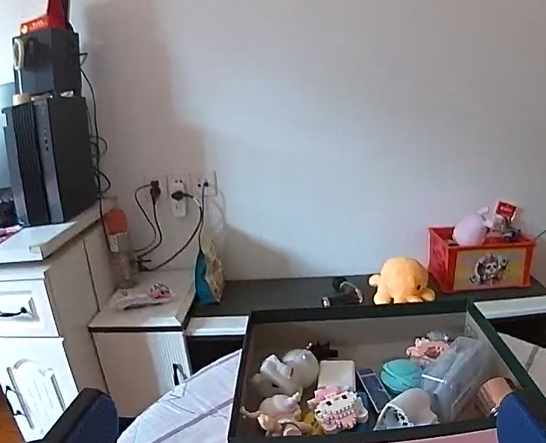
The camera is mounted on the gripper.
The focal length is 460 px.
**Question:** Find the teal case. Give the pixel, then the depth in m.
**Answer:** (x=401, y=375), 0.43 m

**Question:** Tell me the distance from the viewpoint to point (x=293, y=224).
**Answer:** 1.56 m

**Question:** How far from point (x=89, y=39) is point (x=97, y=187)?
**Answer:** 0.52 m

